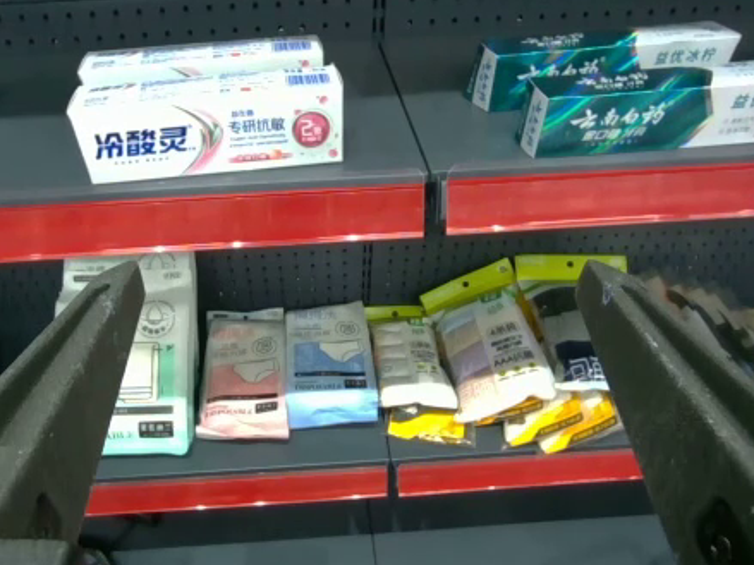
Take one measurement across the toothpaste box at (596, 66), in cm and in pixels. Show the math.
Real size ≈ 22.2 cm
Endpoints: (471, 77), (730, 56)
Apparent size = √((730 - 471)² + (77 - 56)²) = 260 px
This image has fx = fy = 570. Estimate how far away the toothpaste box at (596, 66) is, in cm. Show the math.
Distance from the camera = focal length · real size / apparent size = 570 · 22.2 / 260 = 48.7 cm
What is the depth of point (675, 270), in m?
0.877
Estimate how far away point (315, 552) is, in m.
1.029
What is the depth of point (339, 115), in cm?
39.9
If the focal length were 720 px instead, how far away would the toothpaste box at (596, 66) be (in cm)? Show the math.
Distance from the camera = focal length · real size / apparent size = 720 · 22.2 / 260 = 61.5 cm
